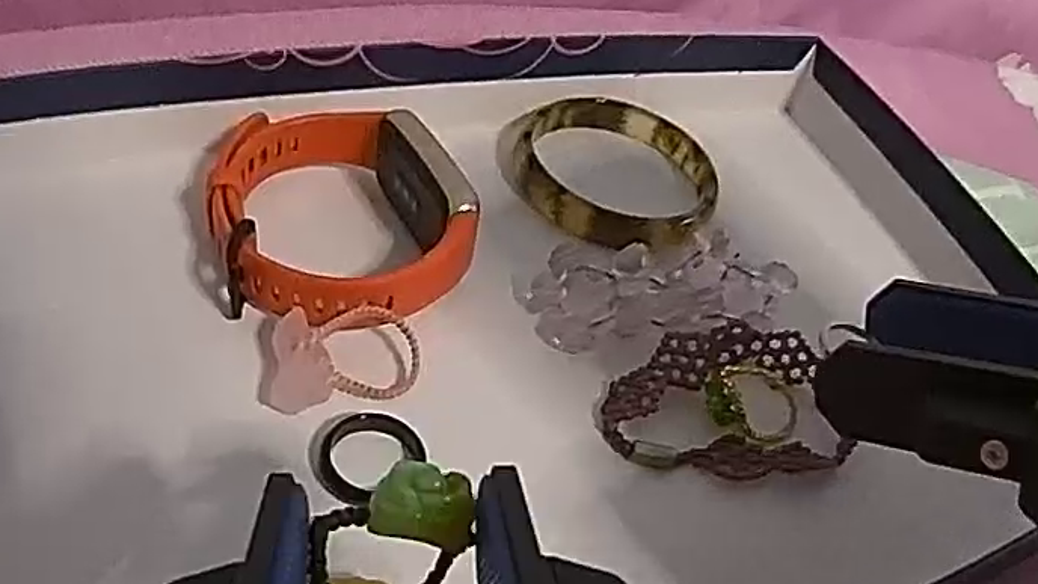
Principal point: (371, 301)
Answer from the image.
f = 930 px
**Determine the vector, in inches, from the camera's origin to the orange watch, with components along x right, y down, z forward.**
(0.1, -1.2, 9.3)

